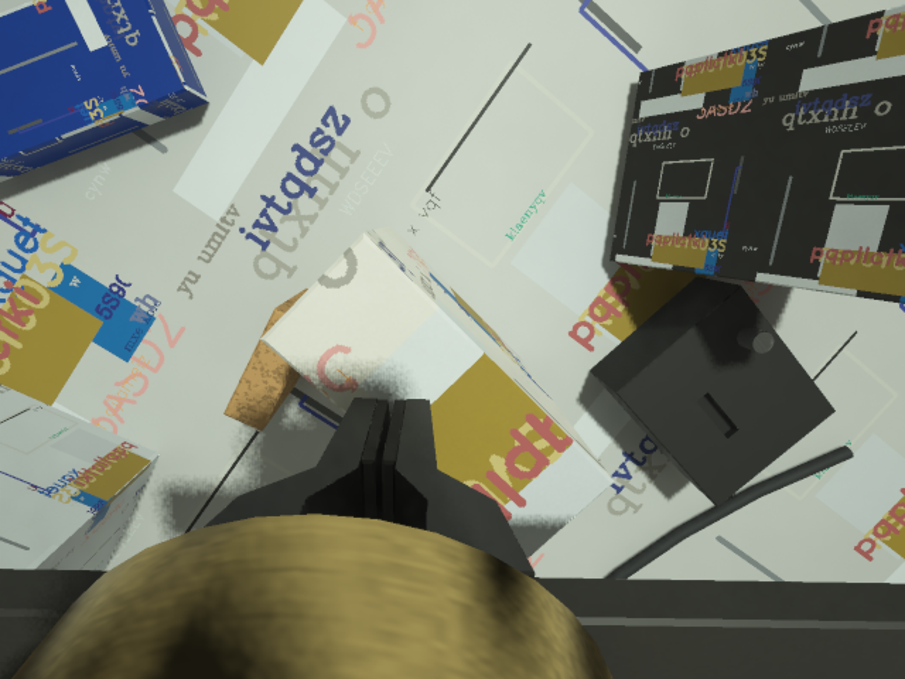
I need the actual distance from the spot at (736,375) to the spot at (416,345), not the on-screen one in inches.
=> 6 in
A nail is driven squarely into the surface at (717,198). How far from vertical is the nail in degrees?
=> 65 degrees
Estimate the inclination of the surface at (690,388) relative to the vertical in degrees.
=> 90 degrees
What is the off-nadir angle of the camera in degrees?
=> 14 degrees
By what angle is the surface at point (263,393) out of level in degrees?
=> 0 degrees
